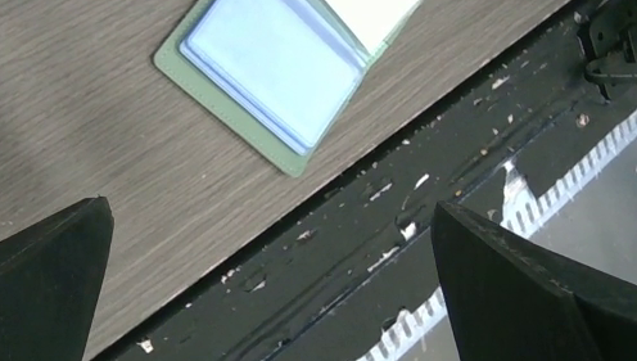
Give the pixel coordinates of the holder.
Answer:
(235, 123)

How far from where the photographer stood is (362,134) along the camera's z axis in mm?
342

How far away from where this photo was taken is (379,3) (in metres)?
0.32

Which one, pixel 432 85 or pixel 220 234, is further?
pixel 432 85

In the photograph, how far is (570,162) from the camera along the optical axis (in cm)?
44.1

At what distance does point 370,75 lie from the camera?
33.8 cm

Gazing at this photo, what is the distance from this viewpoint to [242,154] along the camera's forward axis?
30.2 centimetres

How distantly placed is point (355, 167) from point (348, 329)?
10.1cm

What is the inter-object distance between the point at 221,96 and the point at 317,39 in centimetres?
6.4

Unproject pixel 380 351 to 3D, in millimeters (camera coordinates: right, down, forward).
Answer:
(40, 110, 372)

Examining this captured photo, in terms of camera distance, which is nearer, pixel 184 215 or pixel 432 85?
pixel 184 215

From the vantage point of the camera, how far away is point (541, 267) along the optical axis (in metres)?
0.10

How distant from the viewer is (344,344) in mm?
356

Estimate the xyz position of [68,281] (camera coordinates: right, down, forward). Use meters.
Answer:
(-0.054, 0.022, 0.117)

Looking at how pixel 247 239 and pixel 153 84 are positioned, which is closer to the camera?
pixel 153 84

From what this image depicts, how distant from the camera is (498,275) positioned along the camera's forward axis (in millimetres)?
108

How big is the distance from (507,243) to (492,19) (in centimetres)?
30.9

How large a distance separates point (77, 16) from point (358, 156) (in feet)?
0.58
